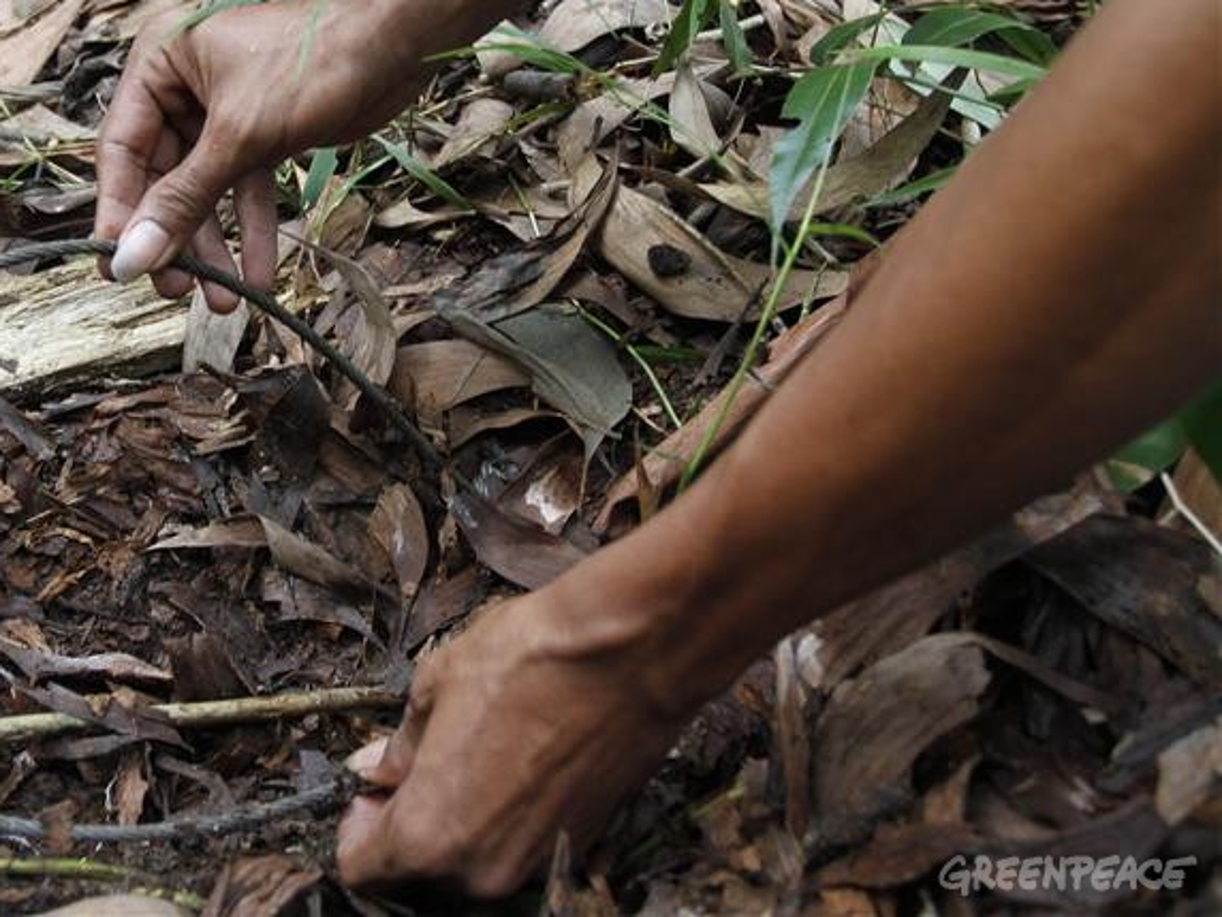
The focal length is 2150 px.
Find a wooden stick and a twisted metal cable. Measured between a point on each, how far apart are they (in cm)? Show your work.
Wooden stick: pixel (165, 710), depth ≈ 81.3 cm
Twisted metal cable: pixel (18, 821), depth ≈ 76.6 cm
Offset across the image ≈ 5.8 cm
Depth offset = 81.3 - 76.6 = 4.7 cm
Total distance = √(offset across the image² + depth offset²) = √(5.8² + 4.7²) = 7.5 cm
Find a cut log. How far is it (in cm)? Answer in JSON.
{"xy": [24, 340], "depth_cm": 95.7}
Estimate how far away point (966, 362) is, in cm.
58.5
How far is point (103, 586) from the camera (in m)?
0.891
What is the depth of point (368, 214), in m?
1.011
